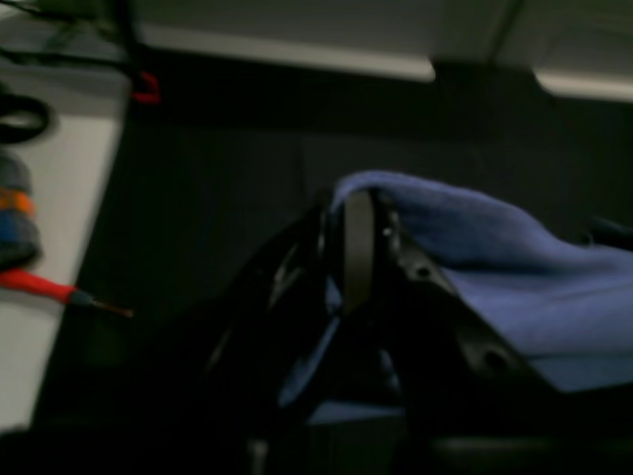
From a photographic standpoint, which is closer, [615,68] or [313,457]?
[313,457]

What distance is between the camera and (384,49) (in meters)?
0.64

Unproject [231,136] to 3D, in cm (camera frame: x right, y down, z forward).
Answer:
(-11.1, -13.3, 49.0)

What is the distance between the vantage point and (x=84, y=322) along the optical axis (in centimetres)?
33.6

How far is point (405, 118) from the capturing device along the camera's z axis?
551 millimetres

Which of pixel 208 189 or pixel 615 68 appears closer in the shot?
pixel 208 189

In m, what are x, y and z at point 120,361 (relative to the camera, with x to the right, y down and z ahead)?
(-0.165, 0.106, 0.319)

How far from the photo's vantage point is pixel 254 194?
43.6 cm

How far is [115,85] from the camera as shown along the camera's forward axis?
1.709 feet

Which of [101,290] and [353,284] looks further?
[101,290]

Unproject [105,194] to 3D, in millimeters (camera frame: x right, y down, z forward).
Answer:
(-231, -48, 418)

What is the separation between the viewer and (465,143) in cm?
53.0

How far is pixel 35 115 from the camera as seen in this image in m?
0.47

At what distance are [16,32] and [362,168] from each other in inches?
21.07

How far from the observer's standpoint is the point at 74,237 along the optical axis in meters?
0.39

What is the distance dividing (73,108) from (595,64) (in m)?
0.90

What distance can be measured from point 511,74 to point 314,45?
38.2 centimetres

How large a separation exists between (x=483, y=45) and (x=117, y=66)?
0.61 meters

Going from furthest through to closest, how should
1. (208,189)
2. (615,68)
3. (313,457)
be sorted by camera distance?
(615,68) → (208,189) → (313,457)

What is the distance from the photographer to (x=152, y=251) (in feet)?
1.25

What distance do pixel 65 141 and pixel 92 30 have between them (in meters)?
0.23

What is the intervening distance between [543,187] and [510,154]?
2.88 inches

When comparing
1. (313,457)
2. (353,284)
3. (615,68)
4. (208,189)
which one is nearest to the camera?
(353,284)
